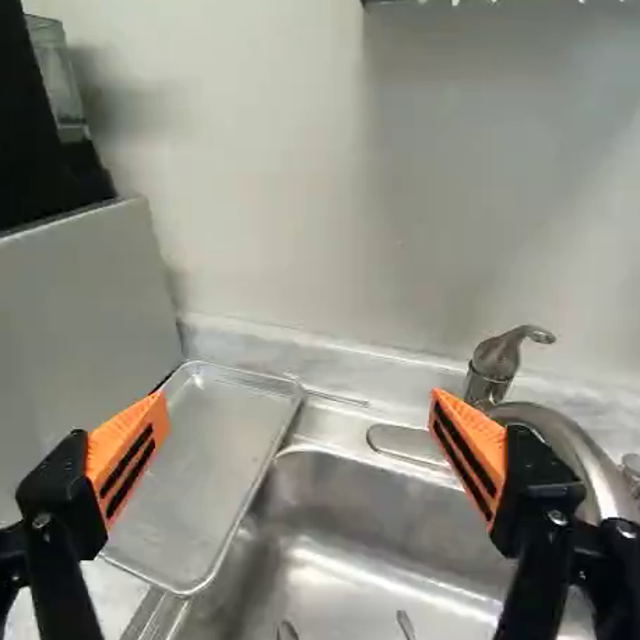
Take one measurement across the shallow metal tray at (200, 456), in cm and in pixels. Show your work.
True span ≈ 32.3 cm
Opposite edges: (141, 576), (244, 370)
Span in the image = √((244 − 141)² + (576 − 370)²) = 230 px
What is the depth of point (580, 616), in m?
0.433
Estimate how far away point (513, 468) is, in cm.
11.4
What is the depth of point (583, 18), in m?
0.301
